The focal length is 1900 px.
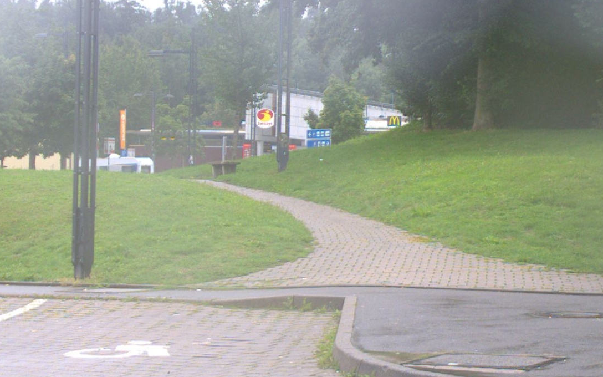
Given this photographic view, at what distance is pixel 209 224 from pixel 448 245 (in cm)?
334

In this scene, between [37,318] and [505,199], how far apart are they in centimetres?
1289

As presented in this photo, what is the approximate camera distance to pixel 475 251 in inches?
985

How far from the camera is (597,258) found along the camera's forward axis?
77.1 feet

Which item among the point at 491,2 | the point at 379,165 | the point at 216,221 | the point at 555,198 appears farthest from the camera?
the point at 491,2

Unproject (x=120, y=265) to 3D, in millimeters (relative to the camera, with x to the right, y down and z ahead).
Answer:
(-2326, 984, 24341)

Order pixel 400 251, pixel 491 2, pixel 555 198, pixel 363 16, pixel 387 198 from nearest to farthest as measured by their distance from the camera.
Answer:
pixel 400 251
pixel 555 198
pixel 387 198
pixel 491 2
pixel 363 16

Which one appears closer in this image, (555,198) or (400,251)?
(400,251)

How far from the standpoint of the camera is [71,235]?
2673 cm

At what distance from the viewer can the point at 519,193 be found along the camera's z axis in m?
30.4

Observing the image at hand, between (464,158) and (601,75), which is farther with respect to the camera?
(601,75)

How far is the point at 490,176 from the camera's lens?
3377cm

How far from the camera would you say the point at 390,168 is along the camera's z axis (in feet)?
133

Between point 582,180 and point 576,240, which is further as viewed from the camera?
point 582,180

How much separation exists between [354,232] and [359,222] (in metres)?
2.28

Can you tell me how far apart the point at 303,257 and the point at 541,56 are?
27304 millimetres

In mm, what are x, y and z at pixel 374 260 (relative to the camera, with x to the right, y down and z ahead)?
(925, 905, 23943)

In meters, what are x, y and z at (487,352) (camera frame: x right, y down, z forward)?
(1.39, 1.21, 14.16)

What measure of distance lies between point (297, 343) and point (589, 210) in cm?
1298

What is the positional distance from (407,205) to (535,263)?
9.71 meters

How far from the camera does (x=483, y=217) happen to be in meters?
28.6

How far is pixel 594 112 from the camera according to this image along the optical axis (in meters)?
49.3

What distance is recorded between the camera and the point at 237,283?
22.2 meters
